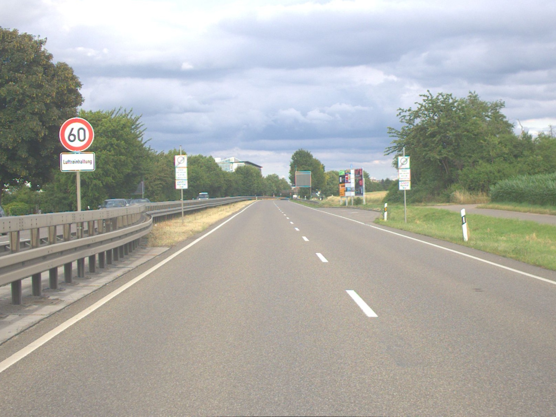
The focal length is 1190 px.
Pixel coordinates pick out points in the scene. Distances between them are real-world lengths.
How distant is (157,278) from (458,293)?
572 cm

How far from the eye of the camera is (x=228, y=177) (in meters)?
60.2

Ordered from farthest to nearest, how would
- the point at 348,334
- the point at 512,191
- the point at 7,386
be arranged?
the point at 512,191 → the point at 348,334 → the point at 7,386

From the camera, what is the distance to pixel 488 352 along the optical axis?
1132cm

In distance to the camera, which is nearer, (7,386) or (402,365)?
(7,386)

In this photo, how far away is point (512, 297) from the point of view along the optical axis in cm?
1730

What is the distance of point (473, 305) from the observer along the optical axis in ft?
53.0

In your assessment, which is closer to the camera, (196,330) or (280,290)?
(196,330)

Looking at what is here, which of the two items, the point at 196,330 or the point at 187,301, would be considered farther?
the point at 187,301

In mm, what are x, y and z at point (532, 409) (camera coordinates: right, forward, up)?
(1796, 8390, -1411)

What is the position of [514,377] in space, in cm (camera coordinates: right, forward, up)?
(196, 985, -139)

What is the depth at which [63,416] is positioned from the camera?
26.5 feet

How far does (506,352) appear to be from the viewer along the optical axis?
11.3m

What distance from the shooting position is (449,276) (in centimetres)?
2146

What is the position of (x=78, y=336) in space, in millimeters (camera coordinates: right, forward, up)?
(-2118, 12633, -1343)

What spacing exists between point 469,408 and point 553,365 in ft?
8.36

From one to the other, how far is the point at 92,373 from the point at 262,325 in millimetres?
3849

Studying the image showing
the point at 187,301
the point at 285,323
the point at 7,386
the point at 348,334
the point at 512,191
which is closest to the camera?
the point at 7,386

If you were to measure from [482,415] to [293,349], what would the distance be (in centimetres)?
361

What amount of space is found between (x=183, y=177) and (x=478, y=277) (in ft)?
129

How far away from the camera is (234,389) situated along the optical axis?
30.0 feet

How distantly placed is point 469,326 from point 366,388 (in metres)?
4.61

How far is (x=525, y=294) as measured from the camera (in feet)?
58.2
